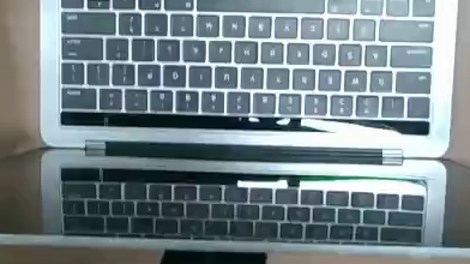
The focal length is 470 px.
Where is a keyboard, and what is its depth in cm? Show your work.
Position in the image: (156, 51)
Edge pixels: (61, 48), (431, 57)
Span in pixels = √((431 - 61)² + (57 - 48)²) = 370 px
Physical span ≈ 27.2 cm
Depth = focal length × physical span / span in pixels = 470 × 27.2 / 370 = 34.6 cm
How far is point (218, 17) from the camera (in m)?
0.337
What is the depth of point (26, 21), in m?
0.345
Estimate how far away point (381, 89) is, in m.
0.340
